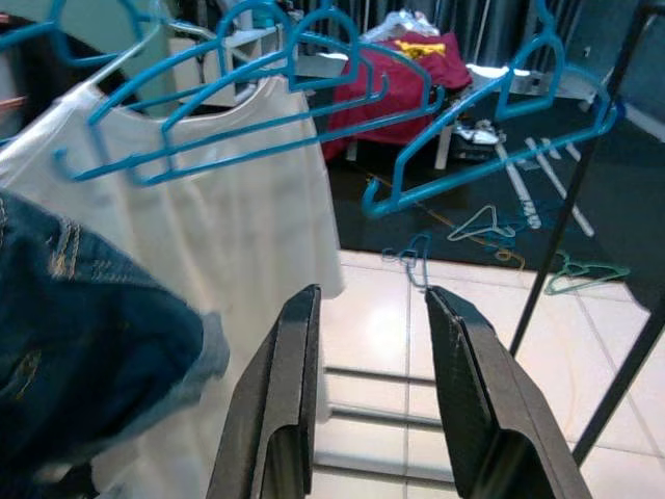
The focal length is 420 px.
Question: What distance separates the point at (x=86, y=114) from the camera? Reply in plain English.
Answer: About 28.4 cm from the camera.

Question: How far back from the lens is the floor @ (x=583, y=272)? Reply in plain English.
Answer: 123.4 cm or so.

Question: How much distance separates the camera from the point at (x=526, y=432)? Reply in plain English.
Answer: Depth: 6.6 cm.

Question: Of the point at (x=155, y=187) and the point at (x=489, y=428), is the latter farther from the camera?
Answer: nope

Question: Along the viewing direction, how far away is the point at (x=403, y=429)? Reply in plain English.
Answer: Roughly 89.3 cm from the viewpoint.

Question: What's the distance to the point at (x=467, y=280) from the camera position? Reply in plain English.
Answer: I'd estimate 122.1 cm.

